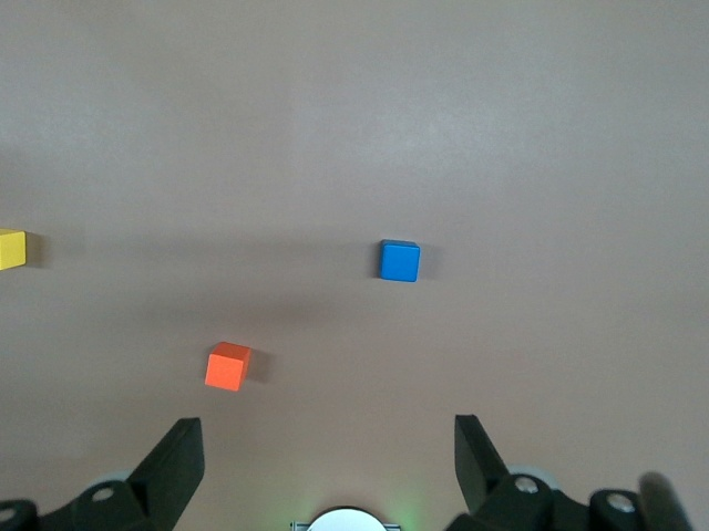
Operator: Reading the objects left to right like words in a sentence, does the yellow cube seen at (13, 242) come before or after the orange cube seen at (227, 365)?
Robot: before
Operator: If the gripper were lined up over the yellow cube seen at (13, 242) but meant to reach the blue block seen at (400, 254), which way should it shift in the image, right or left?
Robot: right
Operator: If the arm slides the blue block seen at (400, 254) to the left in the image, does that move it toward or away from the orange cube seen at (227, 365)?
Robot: toward
